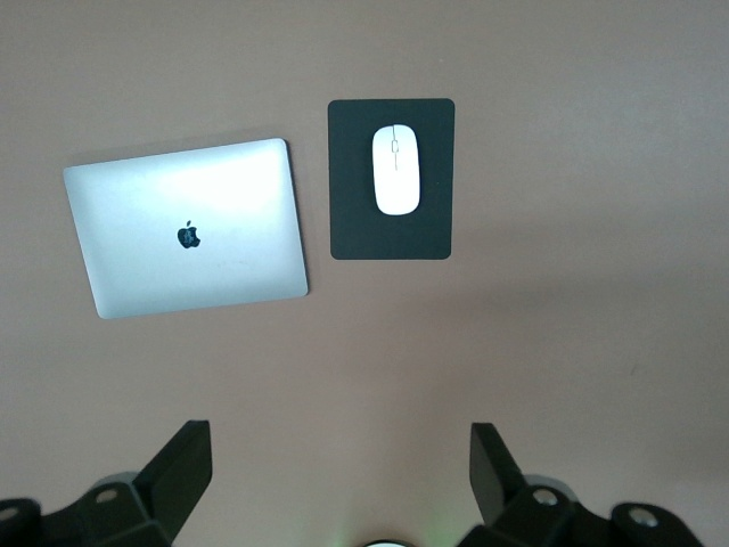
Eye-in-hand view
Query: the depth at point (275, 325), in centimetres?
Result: approximately 62.8 cm
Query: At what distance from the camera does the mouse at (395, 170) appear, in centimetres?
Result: approximately 56.4 cm
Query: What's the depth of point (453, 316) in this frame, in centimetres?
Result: approximately 62.2 cm
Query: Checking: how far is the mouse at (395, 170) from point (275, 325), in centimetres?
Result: approximately 27.2 cm
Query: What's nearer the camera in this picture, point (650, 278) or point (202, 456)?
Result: point (202, 456)
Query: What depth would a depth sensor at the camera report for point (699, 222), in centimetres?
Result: approximately 59.1 cm
